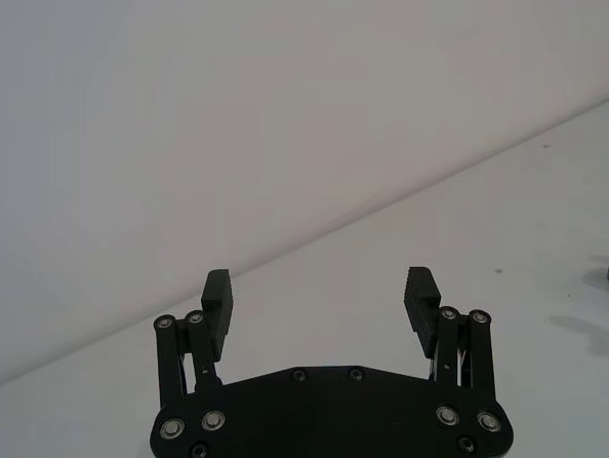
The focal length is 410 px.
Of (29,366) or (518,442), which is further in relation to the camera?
(29,366)

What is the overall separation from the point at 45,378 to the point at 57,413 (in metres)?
0.055

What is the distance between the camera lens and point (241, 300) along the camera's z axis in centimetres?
38.5

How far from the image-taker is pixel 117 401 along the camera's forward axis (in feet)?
0.983

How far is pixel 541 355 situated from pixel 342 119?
0.277 m

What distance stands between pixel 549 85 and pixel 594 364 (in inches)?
16.15

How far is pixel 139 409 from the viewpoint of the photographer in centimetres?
28.8

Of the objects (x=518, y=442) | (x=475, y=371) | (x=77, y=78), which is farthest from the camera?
(x=77, y=78)

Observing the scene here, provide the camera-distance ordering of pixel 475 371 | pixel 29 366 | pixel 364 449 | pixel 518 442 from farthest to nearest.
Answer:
pixel 29 366 > pixel 518 442 > pixel 475 371 > pixel 364 449

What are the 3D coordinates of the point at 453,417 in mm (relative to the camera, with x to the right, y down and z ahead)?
(37, 46, 99)

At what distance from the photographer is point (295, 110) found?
388 millimetres

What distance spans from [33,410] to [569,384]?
376mm

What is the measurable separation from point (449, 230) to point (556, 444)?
0.726 feet

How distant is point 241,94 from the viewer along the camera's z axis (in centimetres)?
35.7

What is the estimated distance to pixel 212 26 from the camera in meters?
0.323

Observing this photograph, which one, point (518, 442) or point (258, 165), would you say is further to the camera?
point (258, 165)

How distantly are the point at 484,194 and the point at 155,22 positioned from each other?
36.0 cm

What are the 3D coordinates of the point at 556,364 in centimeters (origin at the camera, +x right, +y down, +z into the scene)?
(15.6, 8.3, 24.6)

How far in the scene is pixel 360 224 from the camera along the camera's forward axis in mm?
454

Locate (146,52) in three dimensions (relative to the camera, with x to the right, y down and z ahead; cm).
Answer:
(-12.2, -13.5, 30.9)

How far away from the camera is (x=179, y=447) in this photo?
0.093 metres

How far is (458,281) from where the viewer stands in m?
0.331

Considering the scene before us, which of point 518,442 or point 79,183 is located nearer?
point 518,442
